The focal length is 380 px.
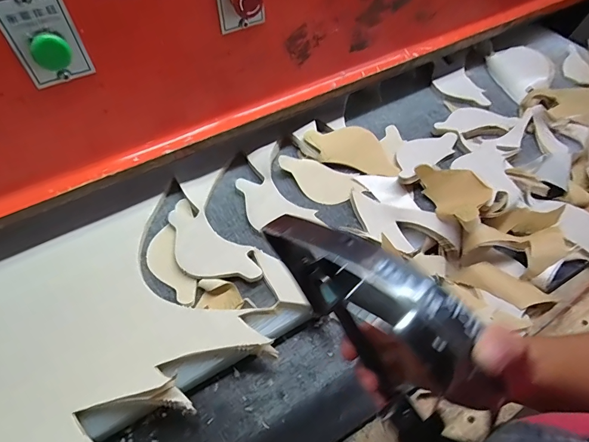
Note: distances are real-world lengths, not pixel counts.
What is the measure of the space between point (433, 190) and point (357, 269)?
1.202 feet

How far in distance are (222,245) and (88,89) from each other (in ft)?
0.81

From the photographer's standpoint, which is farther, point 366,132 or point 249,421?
point 366,132

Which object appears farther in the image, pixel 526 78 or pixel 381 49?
pixel 526 78

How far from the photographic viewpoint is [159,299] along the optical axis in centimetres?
47.9

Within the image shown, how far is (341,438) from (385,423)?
129 mm

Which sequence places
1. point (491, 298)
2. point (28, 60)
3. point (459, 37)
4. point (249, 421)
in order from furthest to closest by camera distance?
point (459, 37) > point (491, 298) > point (249, 421) > point (28, 60)

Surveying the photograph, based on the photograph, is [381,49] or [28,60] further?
[381,49]

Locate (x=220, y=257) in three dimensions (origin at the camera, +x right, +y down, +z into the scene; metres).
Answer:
(-0.101, 0.049, 0.514)

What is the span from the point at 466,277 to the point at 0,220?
0.62 meters

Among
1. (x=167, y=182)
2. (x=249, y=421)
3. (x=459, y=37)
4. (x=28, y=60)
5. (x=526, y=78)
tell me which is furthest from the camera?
(x=526, y=78)

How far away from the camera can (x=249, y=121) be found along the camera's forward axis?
562 mm

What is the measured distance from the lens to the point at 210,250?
0.52 metres

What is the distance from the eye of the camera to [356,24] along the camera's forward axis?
1.841 feet

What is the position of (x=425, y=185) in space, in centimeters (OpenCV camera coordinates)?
(20.3, -5.5, 58.2)

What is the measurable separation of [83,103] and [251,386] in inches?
15.53

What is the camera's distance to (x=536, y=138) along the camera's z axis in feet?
2.17

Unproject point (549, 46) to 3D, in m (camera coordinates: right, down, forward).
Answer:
(0.543, -0.371, 0.799)

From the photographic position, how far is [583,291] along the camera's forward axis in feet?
1.73

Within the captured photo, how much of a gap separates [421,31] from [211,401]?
25.72 inches

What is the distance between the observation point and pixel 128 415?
417 mm

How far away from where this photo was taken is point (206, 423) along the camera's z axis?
17.51 inches

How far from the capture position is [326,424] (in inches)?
16.75
